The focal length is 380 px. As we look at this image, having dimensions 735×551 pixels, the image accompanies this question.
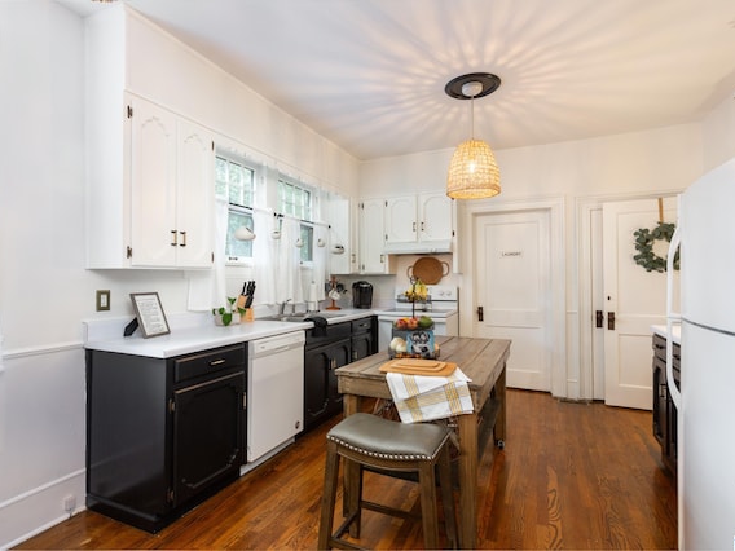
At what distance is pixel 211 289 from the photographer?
277 centimetres

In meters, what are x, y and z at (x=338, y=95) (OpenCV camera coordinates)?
(-0.24, -1.47, 3.10)

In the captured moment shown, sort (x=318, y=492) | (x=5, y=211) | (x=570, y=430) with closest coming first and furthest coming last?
(x=5, y=211) → (x=318, y=492) → (x=570, y=430)

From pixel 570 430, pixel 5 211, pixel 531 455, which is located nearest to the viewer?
pixel 5 211

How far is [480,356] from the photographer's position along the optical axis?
2.31 metres

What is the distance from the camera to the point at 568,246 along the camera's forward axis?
4176 millimetres

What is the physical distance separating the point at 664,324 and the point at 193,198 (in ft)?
14.4

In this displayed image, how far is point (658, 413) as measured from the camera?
272 centimetres

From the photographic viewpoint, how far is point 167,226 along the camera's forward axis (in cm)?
233

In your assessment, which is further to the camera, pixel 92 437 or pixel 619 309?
pixel 619 309

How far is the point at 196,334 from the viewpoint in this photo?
2448 millimetres

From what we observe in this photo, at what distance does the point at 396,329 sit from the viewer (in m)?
2.27

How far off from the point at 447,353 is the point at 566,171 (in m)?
2.95

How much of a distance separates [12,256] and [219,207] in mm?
1272

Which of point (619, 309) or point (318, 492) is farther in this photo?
point (619, 309)

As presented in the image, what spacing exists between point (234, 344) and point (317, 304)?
187 cm

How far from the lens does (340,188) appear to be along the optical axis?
4.43 metres

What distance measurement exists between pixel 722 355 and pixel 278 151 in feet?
10.3

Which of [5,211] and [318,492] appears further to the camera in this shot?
[318,492]

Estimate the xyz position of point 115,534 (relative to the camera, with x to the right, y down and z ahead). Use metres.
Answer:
(-1.26, 1.30, 1.89)

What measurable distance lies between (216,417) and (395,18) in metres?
2.52

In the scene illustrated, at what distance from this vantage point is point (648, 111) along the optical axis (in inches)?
137

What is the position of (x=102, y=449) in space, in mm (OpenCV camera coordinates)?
(-1459, 958, 2077)
